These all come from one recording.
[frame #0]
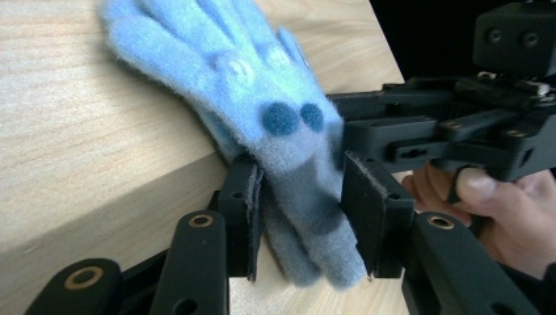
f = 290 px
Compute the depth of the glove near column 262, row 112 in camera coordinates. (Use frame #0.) 8.7 cm
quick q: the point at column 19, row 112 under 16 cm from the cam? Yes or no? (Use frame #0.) yes
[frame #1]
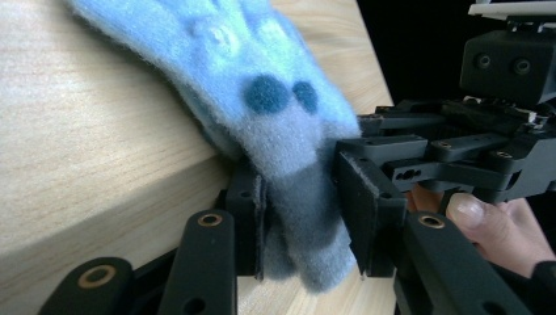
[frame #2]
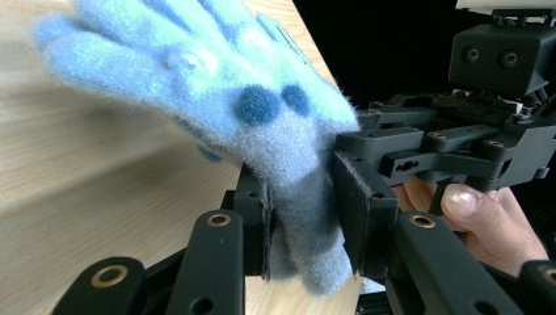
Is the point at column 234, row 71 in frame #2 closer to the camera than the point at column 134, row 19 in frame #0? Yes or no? no
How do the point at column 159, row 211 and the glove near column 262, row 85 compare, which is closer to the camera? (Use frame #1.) the point at column 159, row 211
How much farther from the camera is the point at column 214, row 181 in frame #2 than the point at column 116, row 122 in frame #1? 9.0 cm
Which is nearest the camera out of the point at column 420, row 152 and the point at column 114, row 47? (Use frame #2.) the point at column 114, row 47
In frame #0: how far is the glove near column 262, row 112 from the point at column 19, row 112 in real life 6.0 cm
